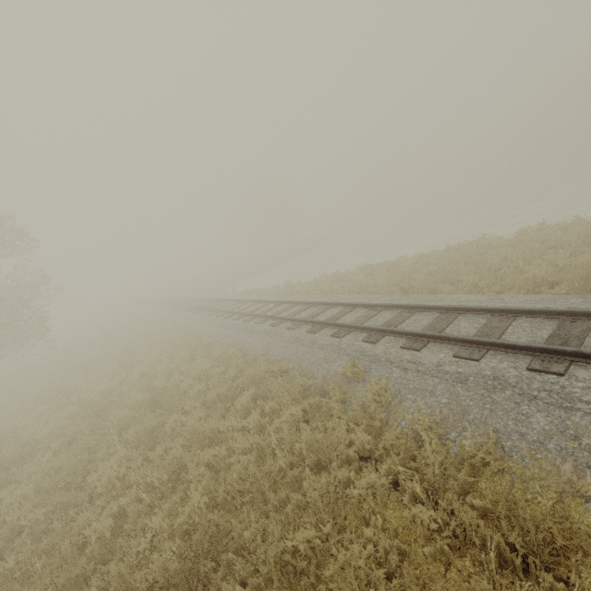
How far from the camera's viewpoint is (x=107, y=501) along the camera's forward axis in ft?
19.5

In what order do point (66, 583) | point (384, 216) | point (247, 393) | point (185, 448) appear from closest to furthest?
point (66, 583) < point (185, 448) < point (247, 393) < point (384, 216)

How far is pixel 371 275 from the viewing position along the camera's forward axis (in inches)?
657

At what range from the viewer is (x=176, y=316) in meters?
22.3

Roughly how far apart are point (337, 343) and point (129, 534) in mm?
5908

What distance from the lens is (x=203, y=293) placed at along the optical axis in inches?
1206

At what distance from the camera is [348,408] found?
620 cm

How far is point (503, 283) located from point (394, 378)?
5.76 m

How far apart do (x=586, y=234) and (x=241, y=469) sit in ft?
47.2

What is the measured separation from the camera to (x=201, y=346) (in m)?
12.8

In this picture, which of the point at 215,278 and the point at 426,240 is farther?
the point at 215,278

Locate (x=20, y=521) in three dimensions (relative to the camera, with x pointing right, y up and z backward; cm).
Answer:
(-579, -476, -623)

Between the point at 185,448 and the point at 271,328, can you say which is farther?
the point at 271,328

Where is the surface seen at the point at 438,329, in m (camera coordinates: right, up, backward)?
(3.46, -0.82, -7.17)

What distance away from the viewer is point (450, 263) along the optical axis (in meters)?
13.0

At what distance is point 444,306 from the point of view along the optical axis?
25.8 ft

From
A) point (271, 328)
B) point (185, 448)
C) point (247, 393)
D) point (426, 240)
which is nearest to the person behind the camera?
point (185, 448)

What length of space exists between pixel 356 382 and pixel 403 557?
10.5 ft

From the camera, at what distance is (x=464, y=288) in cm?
1052

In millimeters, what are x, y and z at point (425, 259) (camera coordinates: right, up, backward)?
(6414, 1758, -14609)

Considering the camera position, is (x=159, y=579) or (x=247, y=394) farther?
(x=247, y=394)
